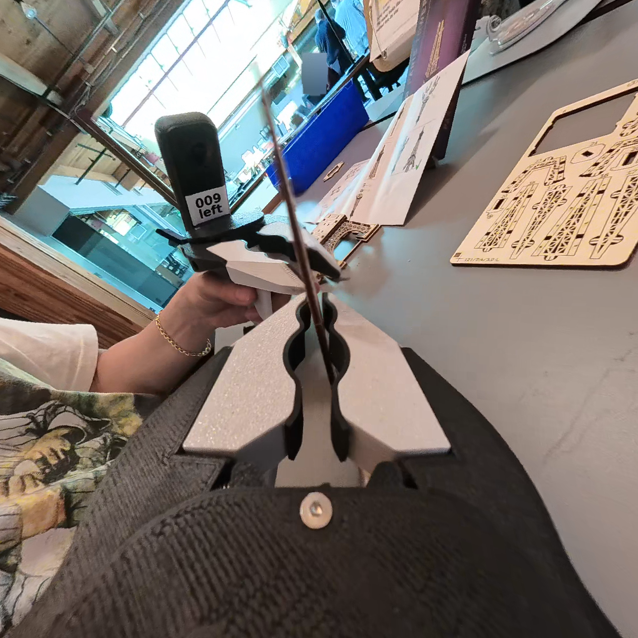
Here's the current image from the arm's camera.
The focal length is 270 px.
If I'm looking through this camera, how far away is point column 12, row 386 in m? Tell me briefly.

Close to 0.249 m.

Guess how far point column 255, row 221 is from the lens. [m] Tell me briefly.

The depth is 0.239 m.

Please estimate how far point column 315, row 305 lies from point column 362, row 233. [m] Tell me briefly.

Estimated: 0.234 m.

Which is closer to the camera if you compare point column 362, row 233 and point column 315, row 305? Tell me briefly.

Looks like point column 315, row 305.

